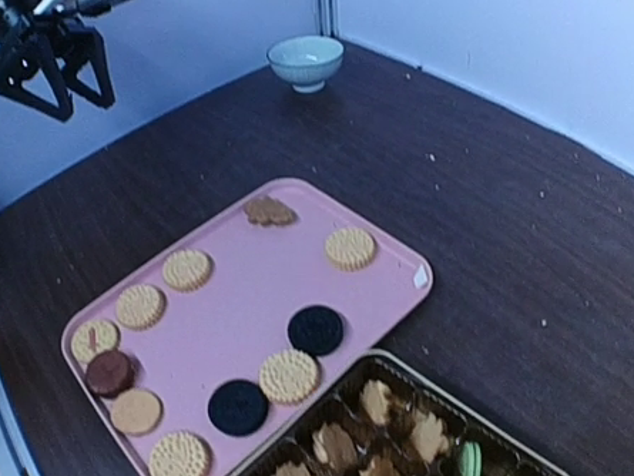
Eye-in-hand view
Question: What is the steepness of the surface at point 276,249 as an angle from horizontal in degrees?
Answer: 0

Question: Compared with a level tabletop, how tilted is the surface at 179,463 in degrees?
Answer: 2

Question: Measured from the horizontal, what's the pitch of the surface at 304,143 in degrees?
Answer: 0

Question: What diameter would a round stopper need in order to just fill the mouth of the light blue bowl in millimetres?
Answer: 98

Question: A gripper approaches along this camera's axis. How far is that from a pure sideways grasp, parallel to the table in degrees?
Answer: 46

